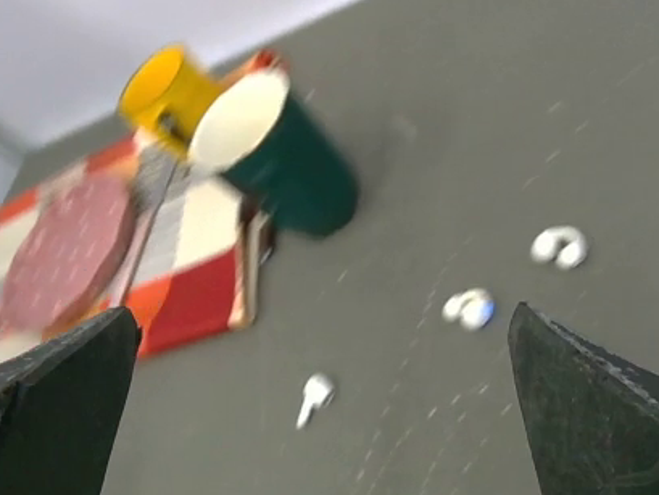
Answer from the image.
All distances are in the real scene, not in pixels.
Distance (the point at x=580, y=489, the point at x=132, y=183): 65.6 cm
the point at x=418, y=245 distance to camera: 43.0 cm
less depth (the point at x=418, y=134 vs the point at x=132, y=183): The point at x=418, y=134
the point at x=524, y=116 distance from the point at x=634, y=368: 35.5 cm
the point at x=524, y=116 z distance from camera: 43.3 cm
the point at x=443, y=449 rearward offset from the point at x=580, y=489: 23.9 cm
real distance the point at x=418, y=134 to the point at x=443, y=449: 24.2 cm
the point at x=634, y=368 depth (from camera): 10.6 cm
